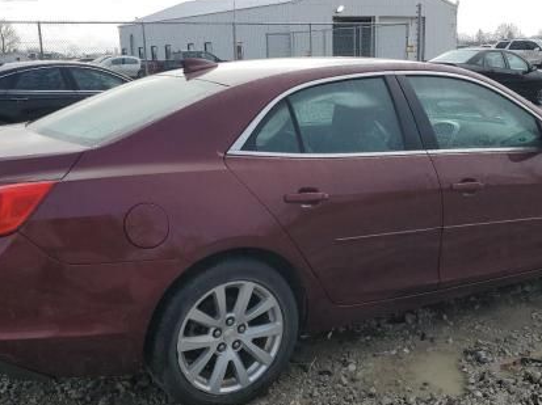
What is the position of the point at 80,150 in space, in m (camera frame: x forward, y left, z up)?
(2.90, 0.80, 0.22)

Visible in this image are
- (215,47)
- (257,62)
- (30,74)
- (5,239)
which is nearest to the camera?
(5,239)

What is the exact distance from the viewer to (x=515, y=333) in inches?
157

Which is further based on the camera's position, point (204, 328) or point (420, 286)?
point (420, 286)

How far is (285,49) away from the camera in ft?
98.8

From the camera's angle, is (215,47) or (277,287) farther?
(215,47)

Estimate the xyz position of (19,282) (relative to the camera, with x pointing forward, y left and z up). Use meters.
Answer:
(2.69, 0.99, -0.32)

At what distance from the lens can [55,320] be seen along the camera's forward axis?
2.76 metres

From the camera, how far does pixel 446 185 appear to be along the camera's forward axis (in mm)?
3611

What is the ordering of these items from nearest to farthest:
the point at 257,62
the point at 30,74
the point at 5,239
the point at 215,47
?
the point at 5,239 → the point at 257,62 → the point at 30,74 → the point at 215,47

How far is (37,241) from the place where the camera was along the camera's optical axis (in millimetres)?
2683

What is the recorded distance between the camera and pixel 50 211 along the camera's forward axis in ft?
8.85

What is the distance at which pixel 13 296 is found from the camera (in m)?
2.70

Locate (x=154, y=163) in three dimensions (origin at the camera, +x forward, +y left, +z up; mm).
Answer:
(2917, 498, 167)

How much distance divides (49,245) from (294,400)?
140 centimetres

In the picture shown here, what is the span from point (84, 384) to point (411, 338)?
184 cm

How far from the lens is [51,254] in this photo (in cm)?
270

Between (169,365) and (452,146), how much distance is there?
193 centimetres

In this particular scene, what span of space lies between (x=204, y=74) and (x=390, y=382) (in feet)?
6.25

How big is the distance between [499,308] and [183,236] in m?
2.42

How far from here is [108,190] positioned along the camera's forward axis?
2.78m

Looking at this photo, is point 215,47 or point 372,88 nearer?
point 372,88

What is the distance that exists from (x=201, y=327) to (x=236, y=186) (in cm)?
65
